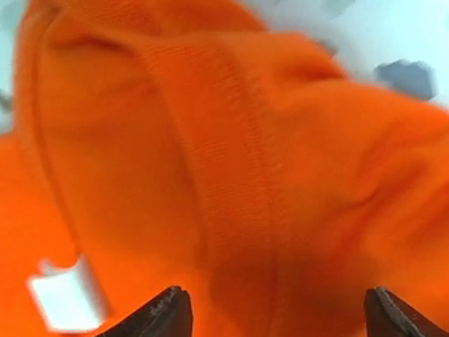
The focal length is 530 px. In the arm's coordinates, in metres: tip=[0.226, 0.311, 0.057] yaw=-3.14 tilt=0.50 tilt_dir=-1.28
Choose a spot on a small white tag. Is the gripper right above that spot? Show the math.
Small white tag: at (68, 294)
Where the gripper would land: (281, 278)
Error right in the image ≈ -0.067 m
Error up in the image ≈ -0.008 m
Image right, in the arm's axes = (cos(yaw), sin(yaw)) = (cos(-3.14), sin(-3.14)) = (-1.000, -0.002)
Image up, in the arm's axes = (-sin(yaw), cos(yaw)) = (0.002, -1.000)
Move = error right × image right + error up × image up = -0.067 × (-1.000, -0.002) + (-0.008) × (0.002, -1.000) = (0.067, 0.008) m
Target = tip + move = (0.226, 0.311) + (0.067, 0.008) = (0.293, 0.319) m
Length of the move = √(0.067² + 0.008²) = 0.067 m
Lined up (within 0.02 m)? 0.067 ≥ 0.02, so no
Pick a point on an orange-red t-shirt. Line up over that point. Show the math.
Orange-red t-shirt: at (283, 226)
Where the gripper would land: (281, 278)
Error right in the image ≈ 0.000 m
Error up in the image ≈ 0.016 m
Image right, in the arm's axes = (cos(yaw), sin(yaw)) = (cos(-3.14), sin(-3.14)) = (-1.000, -0.002)
Image up, in the arm's axes = (-sin(yaw), cos(yaw)) = (0.002, -1.000)
Move = error right × image right + error up × image up = 0.000 × (-1.000, -0.002) + 0.016 × (0.002, -1.000) = (0.000, -0.016) m
Target = tip + move = (0.226, 0.311) + (0.000, -0.016) = (0.226, 0.295) m
Length of the move = √(0.000² + (-0.016)²) = 0.016 m
Lined up to begin with (within 0.02 m)? 0.016 < 0.02, so yes
